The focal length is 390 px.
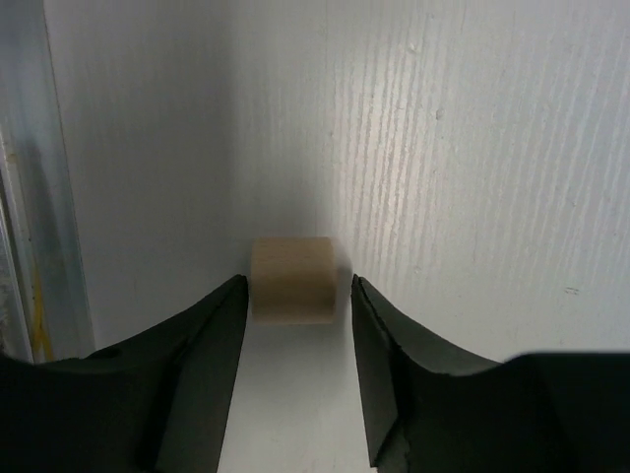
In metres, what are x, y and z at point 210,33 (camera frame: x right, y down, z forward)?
(-0.035, -0.069, 0.126)

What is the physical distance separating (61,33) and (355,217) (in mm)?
116

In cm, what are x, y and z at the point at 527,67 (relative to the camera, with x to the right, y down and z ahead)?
(7.7, -6.3, 13.8)

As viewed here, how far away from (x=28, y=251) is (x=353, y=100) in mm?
132

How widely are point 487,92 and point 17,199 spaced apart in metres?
0.174

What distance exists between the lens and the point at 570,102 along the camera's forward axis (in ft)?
0.471

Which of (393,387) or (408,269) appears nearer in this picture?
(393,387)

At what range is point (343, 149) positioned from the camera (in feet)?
0.462

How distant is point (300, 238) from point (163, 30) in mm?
84

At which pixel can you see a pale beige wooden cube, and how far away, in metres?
(291,271), 0.134 metres

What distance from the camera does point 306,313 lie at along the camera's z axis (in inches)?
5.44

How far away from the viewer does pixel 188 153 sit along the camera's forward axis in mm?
137

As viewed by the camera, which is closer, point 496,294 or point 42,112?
point 42,112

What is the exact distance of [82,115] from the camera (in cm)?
13.0

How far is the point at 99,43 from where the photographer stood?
0.124 metres

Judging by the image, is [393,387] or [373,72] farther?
[373,72]

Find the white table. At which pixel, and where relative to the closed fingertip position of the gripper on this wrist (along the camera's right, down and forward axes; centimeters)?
(443,148), offset (5.4, -5.2, -0.5)

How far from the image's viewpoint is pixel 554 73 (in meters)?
0.140

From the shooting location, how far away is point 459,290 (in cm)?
16.2
